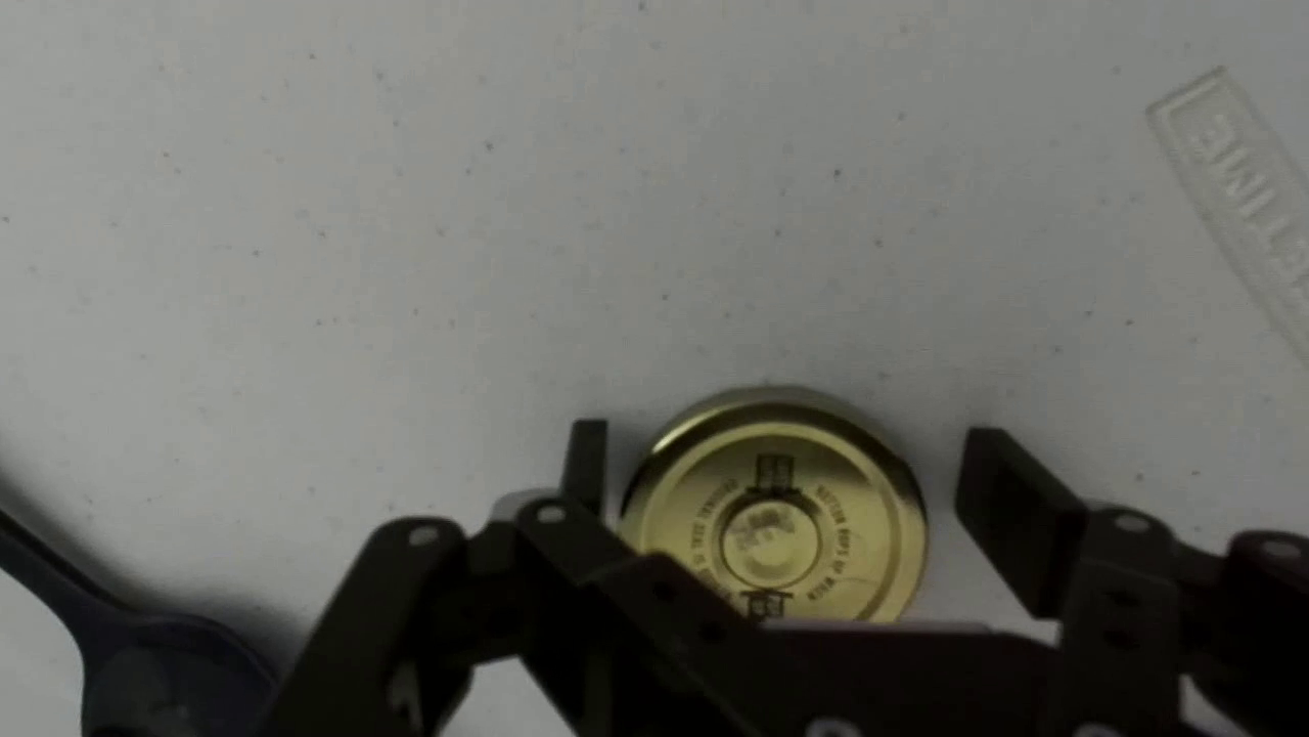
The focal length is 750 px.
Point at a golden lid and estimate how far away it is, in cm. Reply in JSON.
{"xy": [774, 500], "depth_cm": 16.0}
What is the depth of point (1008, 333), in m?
0.157
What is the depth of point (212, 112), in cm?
15.1
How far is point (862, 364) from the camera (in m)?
0.159
